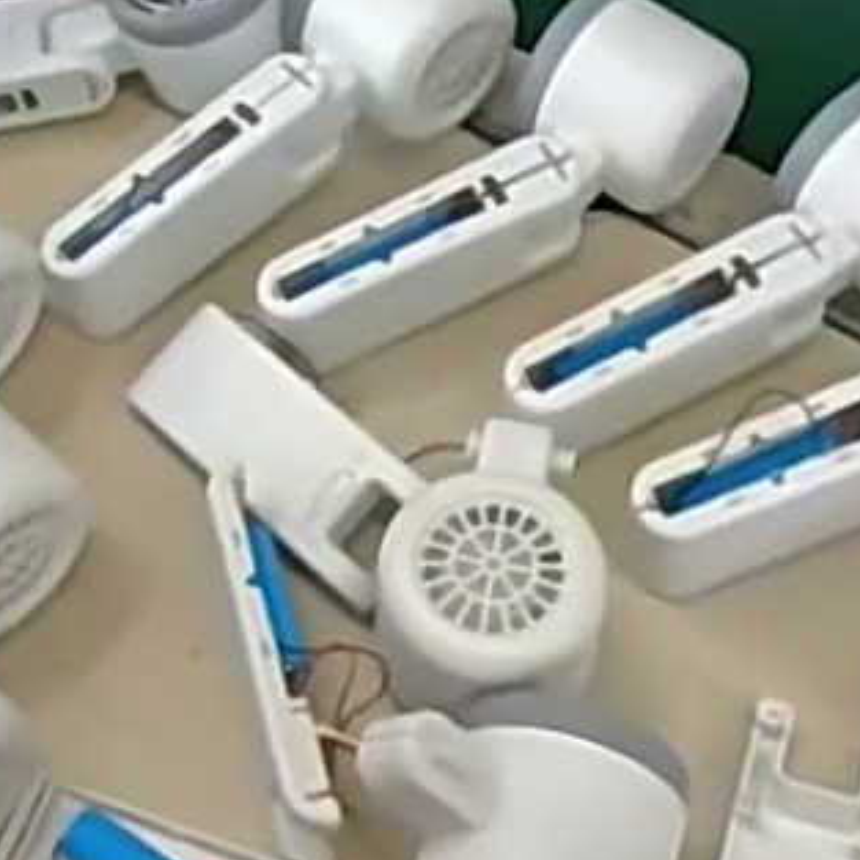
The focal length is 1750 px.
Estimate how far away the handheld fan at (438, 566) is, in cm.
48.6
